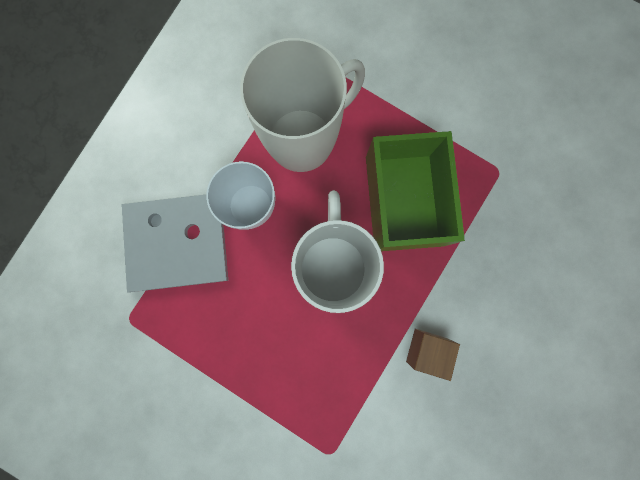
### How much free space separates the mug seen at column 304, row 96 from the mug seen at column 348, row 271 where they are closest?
4.0 cm.

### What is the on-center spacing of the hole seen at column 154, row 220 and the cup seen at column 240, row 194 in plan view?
10.9 cm.

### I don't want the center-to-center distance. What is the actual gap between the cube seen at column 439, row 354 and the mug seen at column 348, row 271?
7.4 cm.

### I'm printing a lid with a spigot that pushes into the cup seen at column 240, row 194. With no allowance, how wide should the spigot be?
6.5 cm.

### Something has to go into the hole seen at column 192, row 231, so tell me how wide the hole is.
1.7 cm.

